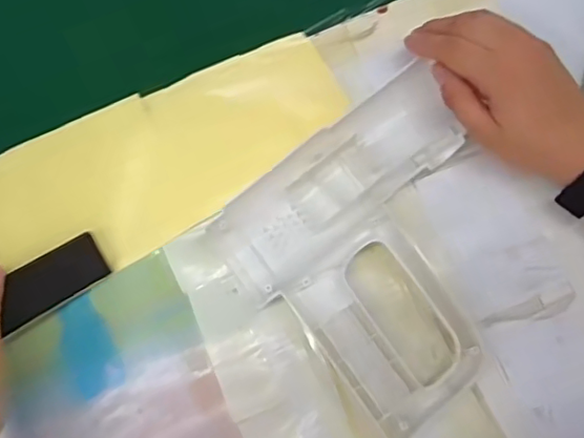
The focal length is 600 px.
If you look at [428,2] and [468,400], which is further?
[428,2]

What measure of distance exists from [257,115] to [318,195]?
7.4 cm

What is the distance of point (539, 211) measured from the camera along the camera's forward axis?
1.301 ft

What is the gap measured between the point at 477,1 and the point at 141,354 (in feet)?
1.104

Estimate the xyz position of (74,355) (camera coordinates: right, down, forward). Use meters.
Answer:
(-0.139, 0.088, 0.398)

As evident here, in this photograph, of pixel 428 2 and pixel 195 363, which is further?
pixel 428 2

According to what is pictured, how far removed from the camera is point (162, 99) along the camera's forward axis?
41.7cm

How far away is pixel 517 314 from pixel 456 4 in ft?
0.732

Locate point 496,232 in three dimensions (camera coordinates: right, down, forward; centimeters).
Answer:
(13.9, 0.9, 40.0)

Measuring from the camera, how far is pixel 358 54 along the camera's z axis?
426 millimetres

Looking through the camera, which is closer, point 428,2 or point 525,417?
point 525,417

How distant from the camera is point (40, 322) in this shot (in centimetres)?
40.0

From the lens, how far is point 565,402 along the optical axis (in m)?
0.379

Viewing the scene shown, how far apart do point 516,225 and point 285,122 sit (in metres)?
0.175

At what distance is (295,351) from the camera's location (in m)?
0.387

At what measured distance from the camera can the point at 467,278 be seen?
15.58 inches

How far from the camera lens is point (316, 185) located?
0.412m

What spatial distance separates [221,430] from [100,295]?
11.7cm

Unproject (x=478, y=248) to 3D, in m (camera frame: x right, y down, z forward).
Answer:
(0.126, 0.020, 0.400)

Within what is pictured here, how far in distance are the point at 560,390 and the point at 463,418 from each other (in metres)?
0.067

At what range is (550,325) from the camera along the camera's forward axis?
0.389 metres
